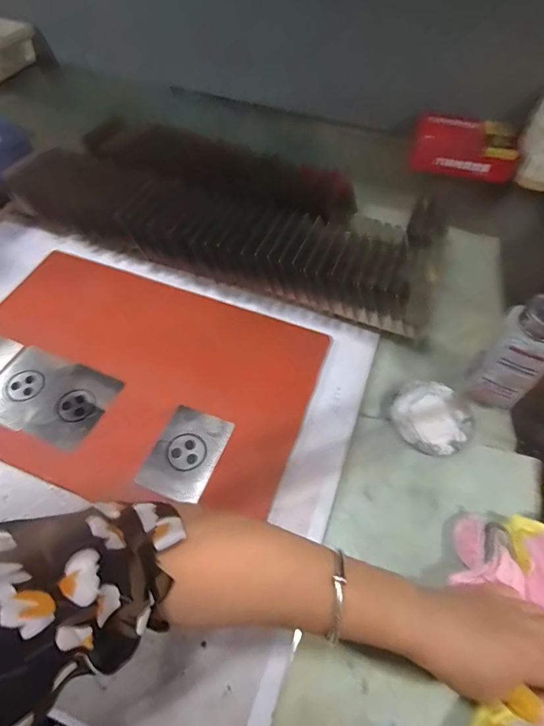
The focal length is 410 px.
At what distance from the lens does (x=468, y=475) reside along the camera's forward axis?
16.02 inches

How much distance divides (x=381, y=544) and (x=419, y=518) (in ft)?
0.149

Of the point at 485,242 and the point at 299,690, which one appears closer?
the point at 299,690

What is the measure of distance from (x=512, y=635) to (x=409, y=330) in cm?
28.4

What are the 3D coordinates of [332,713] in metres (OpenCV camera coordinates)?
(0.045, 0.258, 0.301)

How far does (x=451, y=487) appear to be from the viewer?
0.398 meters

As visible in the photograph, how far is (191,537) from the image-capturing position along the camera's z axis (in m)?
0.251

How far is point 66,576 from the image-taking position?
0.208 metres

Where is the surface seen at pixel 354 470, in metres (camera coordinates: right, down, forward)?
(0.080, 0.104, 0.396)

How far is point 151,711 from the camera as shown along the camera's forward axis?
0.291 m

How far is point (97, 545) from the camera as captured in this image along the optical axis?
0.726ft

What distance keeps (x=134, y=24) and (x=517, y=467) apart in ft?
2.812

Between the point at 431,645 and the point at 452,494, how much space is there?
158 millimetres

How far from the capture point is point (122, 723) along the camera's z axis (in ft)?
0.934

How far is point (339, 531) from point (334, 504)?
0.080 feet

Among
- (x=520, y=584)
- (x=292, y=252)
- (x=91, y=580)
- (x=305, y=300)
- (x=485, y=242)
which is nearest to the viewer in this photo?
(x=91, y=580)

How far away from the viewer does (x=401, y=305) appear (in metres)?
0.441

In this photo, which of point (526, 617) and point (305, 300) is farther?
point (305, 300)

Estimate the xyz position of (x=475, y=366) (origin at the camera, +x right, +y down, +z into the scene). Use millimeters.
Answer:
(211, 4, 423)

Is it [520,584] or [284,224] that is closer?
[520,584]

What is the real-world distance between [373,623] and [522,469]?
0.826ft

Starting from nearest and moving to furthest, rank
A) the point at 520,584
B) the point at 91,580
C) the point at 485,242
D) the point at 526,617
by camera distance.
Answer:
1. the point at 91,580
2. the point at 526,617
3. the point at 520,584
4. the point at 485,242

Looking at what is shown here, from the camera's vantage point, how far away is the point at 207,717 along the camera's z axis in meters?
0.292
